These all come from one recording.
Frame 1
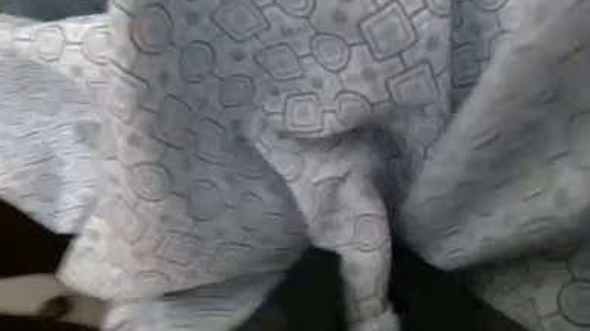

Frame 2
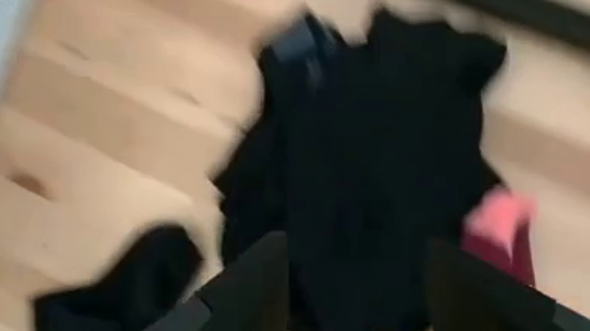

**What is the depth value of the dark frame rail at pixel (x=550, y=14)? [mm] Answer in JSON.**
{"value_mm": 289}

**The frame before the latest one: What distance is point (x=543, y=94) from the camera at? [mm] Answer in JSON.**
{"value_mm": 83}

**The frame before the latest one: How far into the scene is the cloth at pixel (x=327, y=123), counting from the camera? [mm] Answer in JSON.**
{"value_mm": 97}

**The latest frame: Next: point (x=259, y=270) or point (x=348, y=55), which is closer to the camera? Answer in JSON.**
{"value": "point (x=259, y=270)"}

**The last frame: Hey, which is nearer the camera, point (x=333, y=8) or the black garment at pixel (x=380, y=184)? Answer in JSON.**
{"value": "black garment at pixel (x=380, y=184)"}

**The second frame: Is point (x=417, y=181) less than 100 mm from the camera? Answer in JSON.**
{"value": false}

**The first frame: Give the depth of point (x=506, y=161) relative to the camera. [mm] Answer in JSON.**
{"value_mm": 90}

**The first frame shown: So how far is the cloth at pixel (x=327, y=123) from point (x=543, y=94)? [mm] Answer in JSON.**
{"value_mm": 39}

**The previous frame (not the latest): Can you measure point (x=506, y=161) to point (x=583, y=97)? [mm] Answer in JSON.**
{"value_mm": 17}

